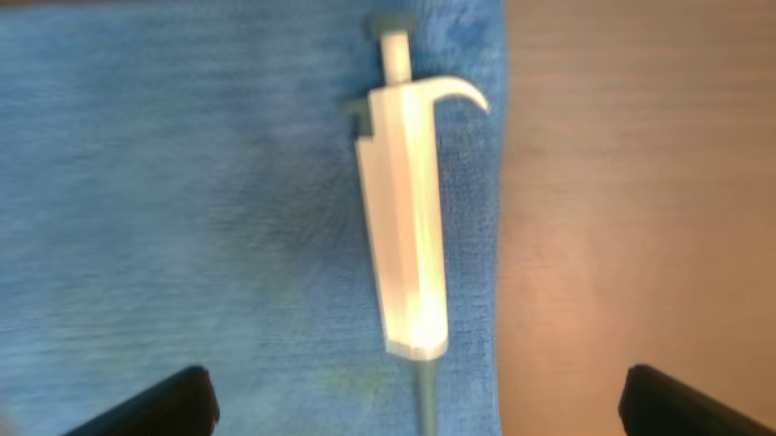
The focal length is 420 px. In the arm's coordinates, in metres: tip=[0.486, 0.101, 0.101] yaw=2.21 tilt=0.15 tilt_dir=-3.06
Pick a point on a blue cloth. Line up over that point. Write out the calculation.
Blue cloth: at (186, 255)
Going straight down, the gripper lands at: (405, 253)
Offset right in the picture ≈ -0.104 m
Offset up in the picture ≈ -0.007 m
Picture right, in the arm's axes = (cos(yaw), sin(yaw)) = (cos(2.21), sin(2.21)) = (-0.597, 0.803)
Picture up, in the arm's axes = (-sin(yaw), cos(yaw)) = (-0.803, -0.597)
Move = offset right × picture right + offset up × picture up = -0.104 × (-0.597, 0.803) + (-0.007) × (-0.803, -0.597) = (0.068, -0.079) m
New position = tip + move = (0.486, 0.101) + (0.068, -0.079) = (0.554, 0.022) m
Distance to move = √(0.068² + (-0.079)²) = 0.104 m
Lined up to begin with (within 0.02 m)? 0.104 ≥ 0.02, so no
